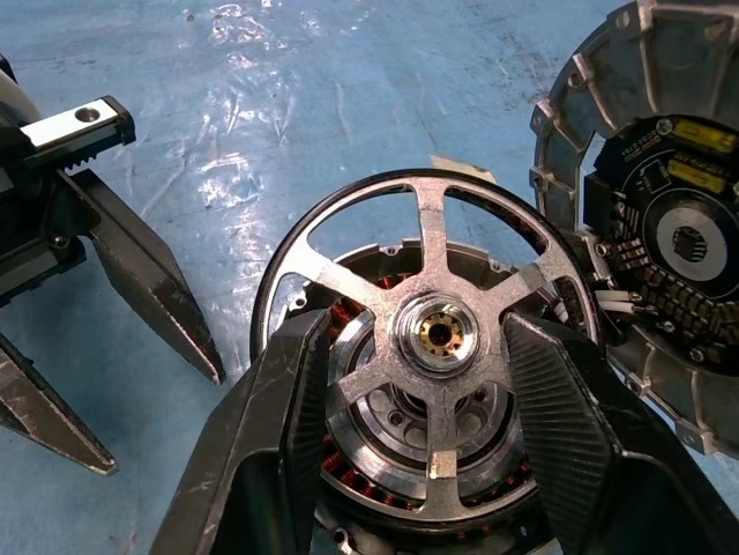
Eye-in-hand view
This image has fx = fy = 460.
**Where along the depth axis is the lid @ (670, 231), counting from the camera? A rough figure will do. Use a full sentence.**
Relative to the camera, the lid @ (670, 231) sits at a depth of 4 in.

**which one is more distant the spot at (375, 248) or the spoked rotor @ (445, 335)
Use a full sentence.**
When the spot at (375, 248) and the spoked rotor @ (445, 335) are compared by camera distance, the farther is the spot at (375, 248).

**closer to camera: the spot at (656, 126) or the spot at (128, 79)? Use a full sentence.**
In the depth comparison of the spot at (656, 126) and the spot at (128, 79), the closer one is the spot at (656, 126).

**What is the depth value of the spot at (121, 493)? A rough figure will do. Use a full sentence.**
The photo places the spot at (121, 493) at a depth of 5 in.

**I want to know how far the spot at (425, 88) is from the camera. A rough figure will do. Use a full sentence.**
The spot at (425, 88) sits 10 in from the camera.

**So which is further, the spot at (168, 448) or the spot at (610, 20)? Use a full sentence.**
Ranking the spot at (168, 448) and the spot at (610, 20) by depth, the farther comes out as the spot at (168, 448).

